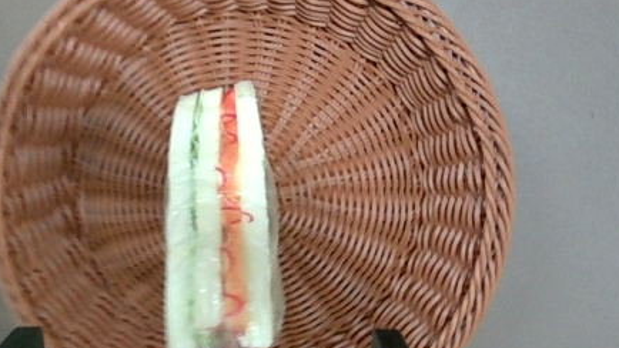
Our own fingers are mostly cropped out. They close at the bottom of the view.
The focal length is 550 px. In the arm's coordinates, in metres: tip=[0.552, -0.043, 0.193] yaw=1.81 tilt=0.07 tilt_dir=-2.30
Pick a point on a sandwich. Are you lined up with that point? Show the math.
Sandwich: pixel (221, 234)
Spot straight below the gripper: (233, 255)
Offset right in the picture: about -0.006 m
Offset up in the picture: about 0.008 m
Picture right, in the arm's axes = (cos(yaw), sin(yaw)) = (cos(1.81), sin(1.81)) = (-0.237, 0.972)
Picture up, in the arm's axes = (-sin(yaw), cos(yaw)) = (-0.972, -0.237)
Move = offset right * picture right + offset up * picture up = -0.006 * (-0.237, 0.972) + 0.008 * (-0.972, -0.237) = (-0.006, -0.008) m
New position = tip + move = (0.552, -0.043) + (-0.006, -0.008) = (0.546, -0.051) m
Distance to move = sqrt((-0.006)^2 + (-0.008)^2) = 0.010 m
Lined up (within 0.02 m)? 0.010 < 0.02, so yes
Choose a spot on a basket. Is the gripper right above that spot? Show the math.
Basket: pixel (420, 96)
Spot straight below the gripper: (233, 255)
Offset right in the picture: about 0.103 m
Offset up in the picture: about 0.071 m
Picture right, in the arm's axes = (cos(yaw), sin(yaw)) = (cos(1.81), sin(1.81)) = (-0.237, 0.972)
Picture up, in the arm's axes = (-sin(yaw), cos(yaw)) = (-0.972, -0.237)
Move = offset right * picture right + offset up * picture up = 0.103 * (-0.237, 0.972) + 0.071 * (-0.972, -0.237) = (-0.093, 0.083) m
New position = tip + move = (0.552, -0.043) + (-0.093, 0.083) = (0.459, 0.040) m
Distance to move = sqrt((-0.093)^2 + 0.083^2) = 0.125 m
Lined up (within 0.02 m)? 0.125 >= 0.02, so no
